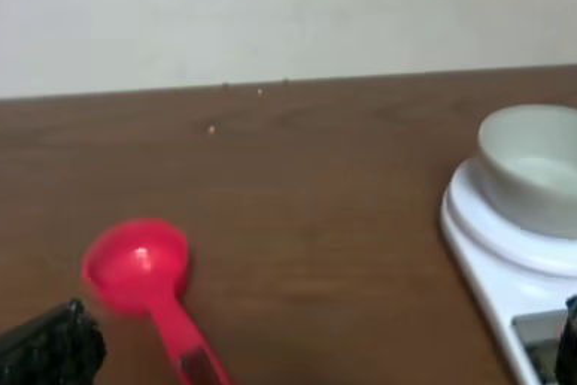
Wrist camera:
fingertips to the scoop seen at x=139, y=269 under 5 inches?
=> No.
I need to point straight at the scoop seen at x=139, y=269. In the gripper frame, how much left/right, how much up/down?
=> Left 5.3 inches and down 5.6 inches.
